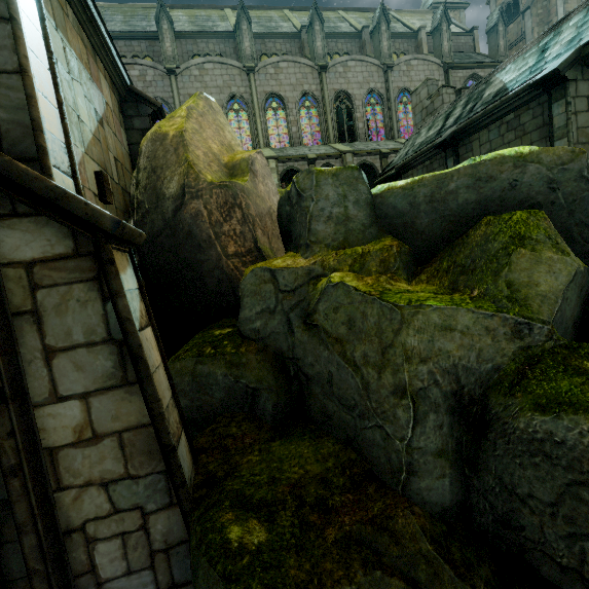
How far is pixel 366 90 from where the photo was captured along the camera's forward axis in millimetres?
28937

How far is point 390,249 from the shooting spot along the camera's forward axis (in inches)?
152

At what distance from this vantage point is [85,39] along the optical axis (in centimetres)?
660

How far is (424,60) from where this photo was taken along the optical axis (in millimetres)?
29940

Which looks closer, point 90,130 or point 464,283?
point 464,283

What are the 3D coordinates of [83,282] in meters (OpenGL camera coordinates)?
(-1.57, 0.09, -2.45)

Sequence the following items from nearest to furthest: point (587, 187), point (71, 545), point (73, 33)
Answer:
point (71, 545)
point (587, 187)
point (73, 33)

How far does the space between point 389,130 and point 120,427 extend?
107 feet

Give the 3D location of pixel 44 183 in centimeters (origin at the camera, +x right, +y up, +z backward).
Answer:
(-172, 76, -229)

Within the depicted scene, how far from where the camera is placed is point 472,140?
10855 millimetres

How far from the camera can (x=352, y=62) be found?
28542 millimetres

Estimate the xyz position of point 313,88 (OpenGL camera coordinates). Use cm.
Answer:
(157, 1725, -2795)

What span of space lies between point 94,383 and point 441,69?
38.0 m

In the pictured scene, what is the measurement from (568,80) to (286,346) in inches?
364

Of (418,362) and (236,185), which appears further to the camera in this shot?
(236,185)

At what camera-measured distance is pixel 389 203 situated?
413cm

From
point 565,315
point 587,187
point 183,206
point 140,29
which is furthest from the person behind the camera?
point 140,29

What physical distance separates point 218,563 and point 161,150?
6.26m

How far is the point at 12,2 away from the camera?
2.32 m

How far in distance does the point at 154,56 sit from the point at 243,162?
3020 centimetres

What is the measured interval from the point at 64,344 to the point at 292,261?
262 cm

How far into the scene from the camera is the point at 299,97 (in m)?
27.8

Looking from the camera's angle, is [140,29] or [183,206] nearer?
[183,206]
